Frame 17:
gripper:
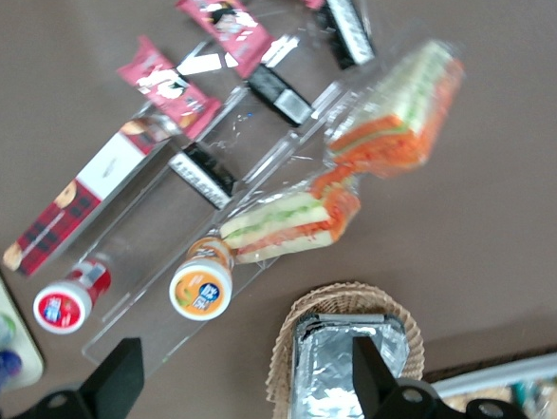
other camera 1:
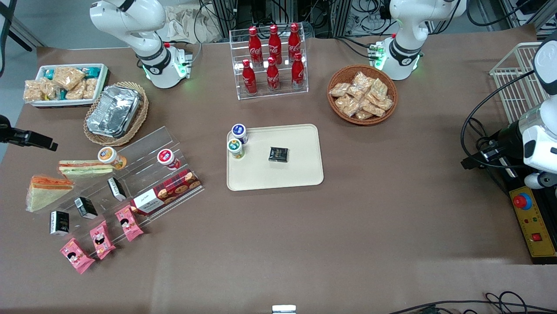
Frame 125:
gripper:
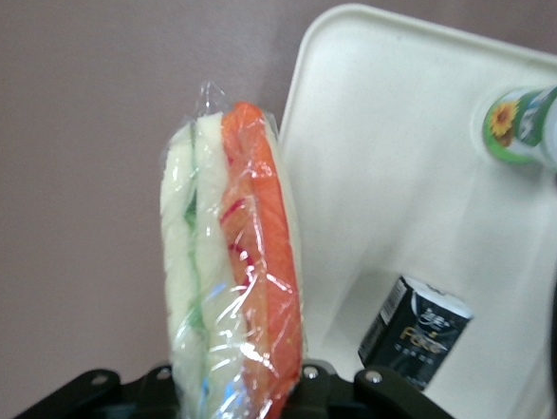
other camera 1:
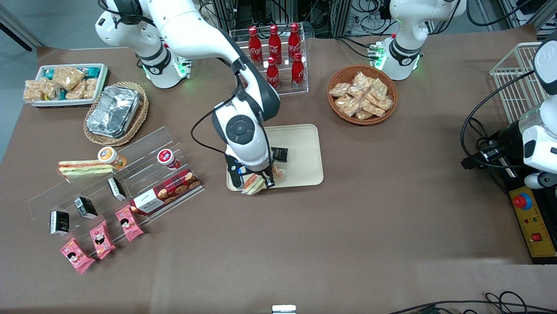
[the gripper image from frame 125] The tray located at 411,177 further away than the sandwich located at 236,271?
yes
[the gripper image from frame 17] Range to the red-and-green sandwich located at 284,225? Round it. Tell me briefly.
Approximately 32 centimetres.
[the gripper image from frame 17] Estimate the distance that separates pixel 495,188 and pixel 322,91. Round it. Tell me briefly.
Roughly 30 centimetres in a straight line.
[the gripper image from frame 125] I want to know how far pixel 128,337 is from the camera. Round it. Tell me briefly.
It's about 30 centimetres away.
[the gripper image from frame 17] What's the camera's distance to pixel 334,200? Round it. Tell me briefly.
Pixel 334,200 sits about 30 centimetres away.
